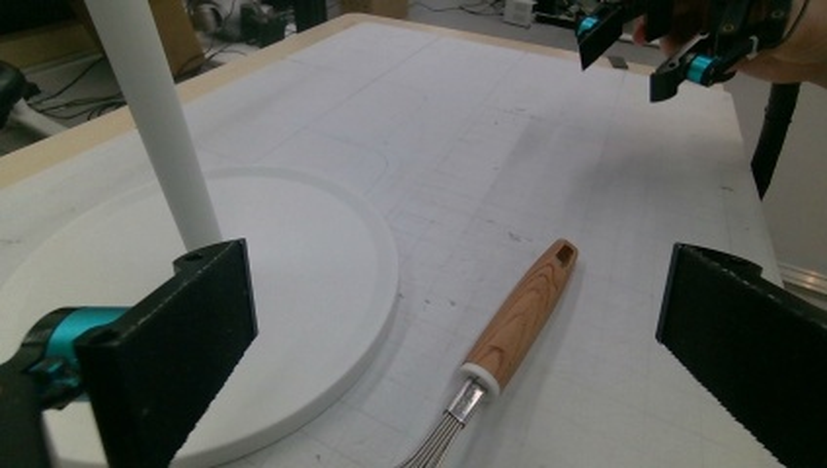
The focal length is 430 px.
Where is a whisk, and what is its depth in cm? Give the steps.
Pixel: (508, 336)
Opposite edges: (472, 347), (514, 374)
Size in the image = √((514 - 472)² + (374 - 347)²) = 50 px
Real size ≈ 2.3 cm
Distance = focal length × real size / size in the image = 430 × 2.3 / 50 = 19.8 cm
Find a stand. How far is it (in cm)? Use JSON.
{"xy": [157, 127], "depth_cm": 17.4}
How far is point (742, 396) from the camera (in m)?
0.072
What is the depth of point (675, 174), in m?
0.359
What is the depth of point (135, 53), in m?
0.155
